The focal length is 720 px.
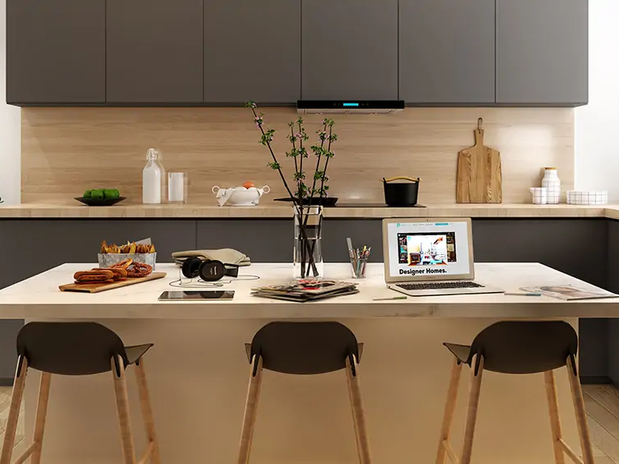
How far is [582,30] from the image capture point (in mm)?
4397

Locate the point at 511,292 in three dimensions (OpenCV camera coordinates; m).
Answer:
(0.66, 0.20, 2.34)

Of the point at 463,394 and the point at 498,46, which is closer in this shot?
the point at 463,394

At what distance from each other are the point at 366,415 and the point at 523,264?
1028mm

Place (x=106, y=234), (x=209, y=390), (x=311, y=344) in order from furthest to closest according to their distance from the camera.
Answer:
1. (x=106, y=234)
2. (x=209, y=390)
3. (x=311, y=344)

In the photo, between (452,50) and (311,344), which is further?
(452,50)

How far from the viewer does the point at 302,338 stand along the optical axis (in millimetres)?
2094

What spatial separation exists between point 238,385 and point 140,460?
0.41 meters

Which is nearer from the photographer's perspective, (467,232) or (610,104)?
(467,232)

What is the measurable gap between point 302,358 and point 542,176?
10.4 ft

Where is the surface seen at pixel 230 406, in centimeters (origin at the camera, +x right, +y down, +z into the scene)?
(-28, 62, 253)

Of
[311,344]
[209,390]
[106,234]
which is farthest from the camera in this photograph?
[106,234]

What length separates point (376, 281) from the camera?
2585 mm

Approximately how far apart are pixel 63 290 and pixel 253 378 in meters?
0.71

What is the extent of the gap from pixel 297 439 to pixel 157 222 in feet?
6.40

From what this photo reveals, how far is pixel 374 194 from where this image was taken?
15.6ft

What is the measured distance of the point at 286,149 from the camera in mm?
4704

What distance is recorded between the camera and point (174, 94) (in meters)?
4.39

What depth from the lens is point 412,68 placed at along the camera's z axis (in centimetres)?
440

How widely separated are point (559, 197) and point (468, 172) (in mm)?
612

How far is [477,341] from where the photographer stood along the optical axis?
2.14 m

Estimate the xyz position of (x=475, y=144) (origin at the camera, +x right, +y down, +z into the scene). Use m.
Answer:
(1.10, -0.58, 4.72)

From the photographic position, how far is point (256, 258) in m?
4.12
